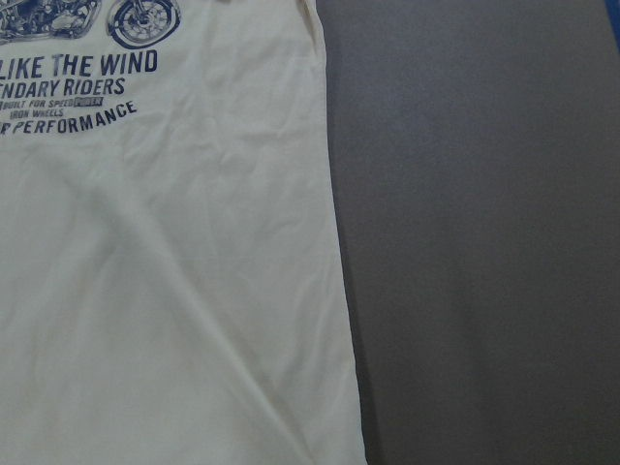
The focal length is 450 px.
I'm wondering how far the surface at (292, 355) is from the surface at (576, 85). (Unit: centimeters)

24.5 cm

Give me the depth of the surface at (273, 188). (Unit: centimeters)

26.9 cm

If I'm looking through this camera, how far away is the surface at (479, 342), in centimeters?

23.7 cm

